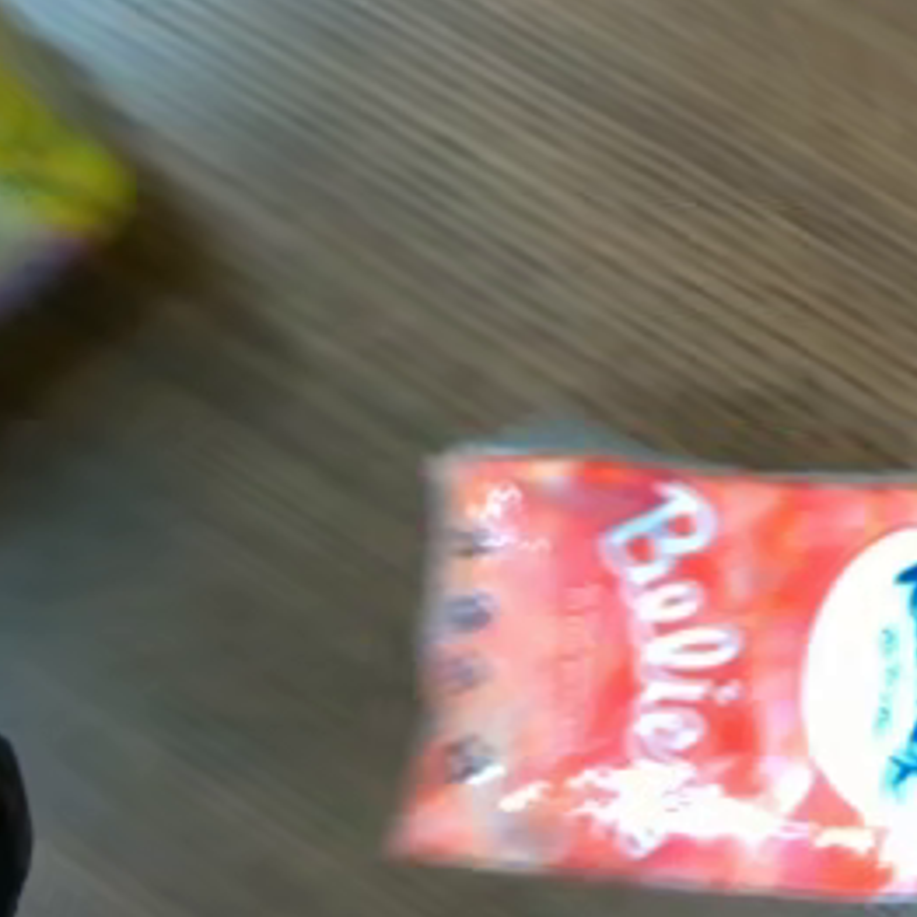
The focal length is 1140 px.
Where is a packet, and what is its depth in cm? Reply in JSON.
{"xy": [712, 628], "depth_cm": 13.3}
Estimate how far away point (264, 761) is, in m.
0.163
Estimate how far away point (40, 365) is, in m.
0.170
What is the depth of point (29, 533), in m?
0.167
